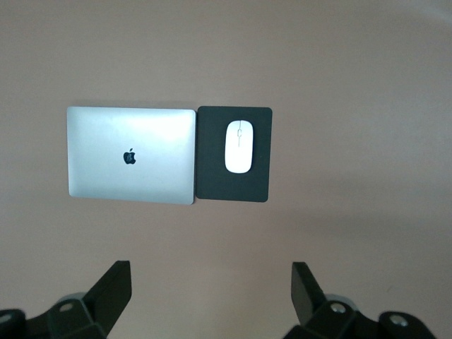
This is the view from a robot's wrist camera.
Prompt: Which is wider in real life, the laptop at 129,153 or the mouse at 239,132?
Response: laptop

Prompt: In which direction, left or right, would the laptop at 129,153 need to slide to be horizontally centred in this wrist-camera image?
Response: right

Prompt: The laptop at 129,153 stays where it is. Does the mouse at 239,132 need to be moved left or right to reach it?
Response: left

